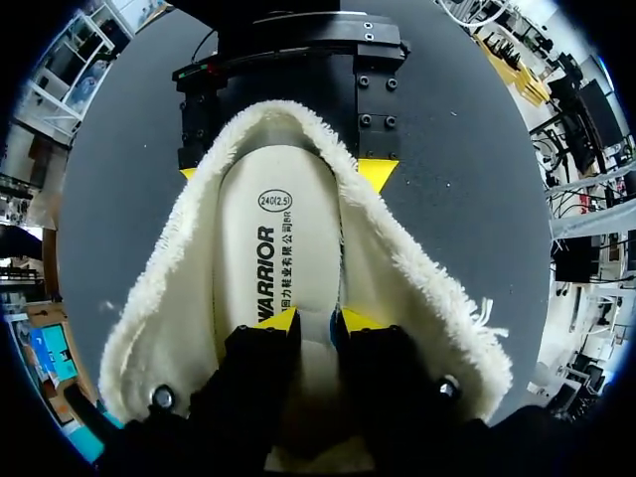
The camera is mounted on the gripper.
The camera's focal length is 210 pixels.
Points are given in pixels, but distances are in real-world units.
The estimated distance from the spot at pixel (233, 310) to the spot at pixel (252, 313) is 10 millimeters.
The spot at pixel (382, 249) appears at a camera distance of 79 millimeters.
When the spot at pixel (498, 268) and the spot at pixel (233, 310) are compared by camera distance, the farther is the spot at pixel (498, 268).
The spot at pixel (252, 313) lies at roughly 98 millimeters from the camera.
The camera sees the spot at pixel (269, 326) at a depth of 86 millimeters.
